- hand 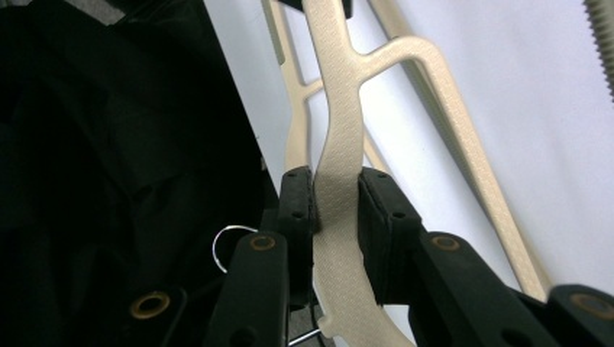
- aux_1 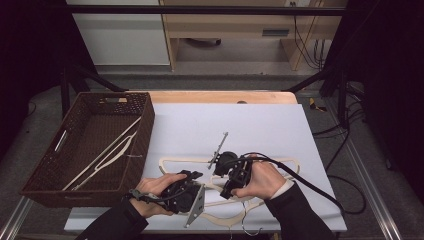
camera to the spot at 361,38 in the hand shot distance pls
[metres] About 0.22 m
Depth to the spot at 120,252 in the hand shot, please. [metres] About 0.27 m
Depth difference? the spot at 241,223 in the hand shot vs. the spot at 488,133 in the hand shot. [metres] About 0.09 m
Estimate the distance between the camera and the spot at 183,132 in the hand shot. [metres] About 0.27 m
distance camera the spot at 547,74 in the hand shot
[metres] About 0.20 m
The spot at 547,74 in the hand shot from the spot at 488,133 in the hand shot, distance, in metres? About 0.05 m
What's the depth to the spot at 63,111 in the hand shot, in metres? About 0.28 m
